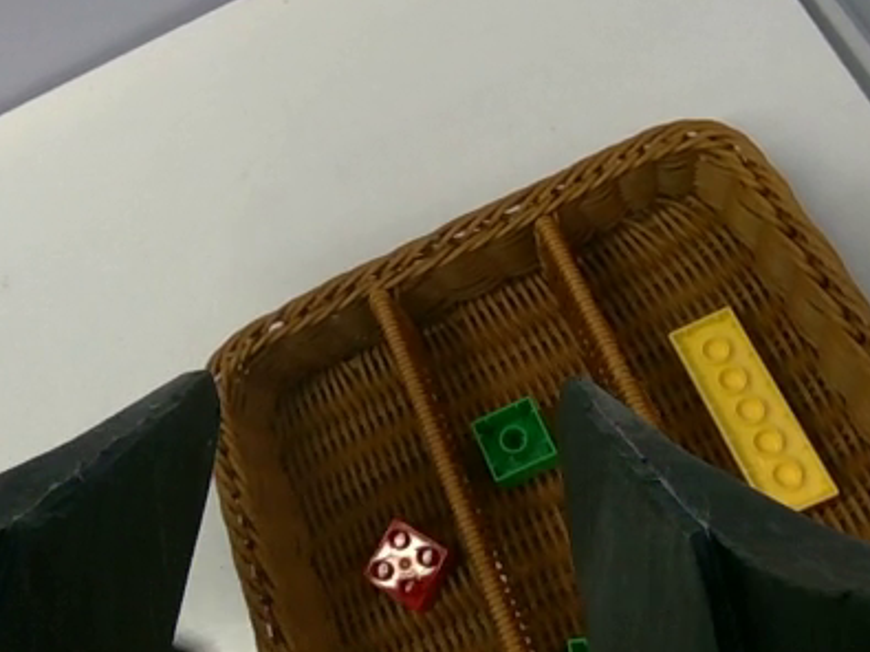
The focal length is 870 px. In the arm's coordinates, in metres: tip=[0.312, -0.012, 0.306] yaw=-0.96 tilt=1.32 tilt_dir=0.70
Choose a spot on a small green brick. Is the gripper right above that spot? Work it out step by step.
Small green brick: at (516, 446)
Going straight down, the gripper lands at: (603, 577)
Offset right in the image ≈ -0.035 m
Offset up in the image ≈ 0.060 m
Image right, in the arm's axes = (cos(yaw), sin(yaw)) = (cos(-0.96), sin(-0.96)) = (0.574, -0.819)
Image up, in the arm's axes = (-sin(yaw), cos(yaw)) = (0.819, 0.574)
Move = offset right × image right + offset up × image up = -0.035 × (0.574, -0.819) + 0.060 × (0.819, 0.574) = (0.029, 0.063) m
Target = tip + move = (0.312, -0.012) + (0.029, 0.063) = (0.341, 0.051) m
Length of the move = √(0.029² + 0.063²) = 0.069 m
Lined up (within 0.02 m)? 0.069 ≥ 0.02, so no
